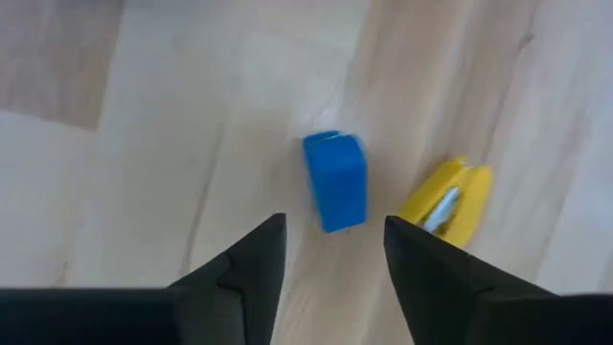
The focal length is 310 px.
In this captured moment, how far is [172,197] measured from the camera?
0.127m

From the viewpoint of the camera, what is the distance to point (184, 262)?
13.2 centimetres

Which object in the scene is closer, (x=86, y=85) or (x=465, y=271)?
(x=465, y=271)

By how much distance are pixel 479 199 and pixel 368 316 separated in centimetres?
7.5

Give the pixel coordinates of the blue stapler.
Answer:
(336, 180)

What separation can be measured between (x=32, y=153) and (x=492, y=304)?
15.1cm

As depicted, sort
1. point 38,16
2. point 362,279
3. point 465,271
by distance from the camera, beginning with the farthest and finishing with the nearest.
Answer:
point 362,279, point 38,16, point 465,271

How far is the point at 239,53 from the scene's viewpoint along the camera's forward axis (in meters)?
0.124

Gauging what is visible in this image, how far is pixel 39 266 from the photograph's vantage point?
121mm

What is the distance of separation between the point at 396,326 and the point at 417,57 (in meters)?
0.129

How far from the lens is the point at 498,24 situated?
143mm

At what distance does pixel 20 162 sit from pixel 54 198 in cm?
1.7

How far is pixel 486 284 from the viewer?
0.062m

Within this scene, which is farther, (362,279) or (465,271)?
(362,279)

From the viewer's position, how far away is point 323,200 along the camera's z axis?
11.9cm

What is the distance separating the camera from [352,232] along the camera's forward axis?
0.144 meters

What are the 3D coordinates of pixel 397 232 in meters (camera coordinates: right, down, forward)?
(0.027, 0.018, 0.093)

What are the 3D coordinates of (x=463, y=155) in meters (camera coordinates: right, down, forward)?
(0.075, -0.008, 0.149)
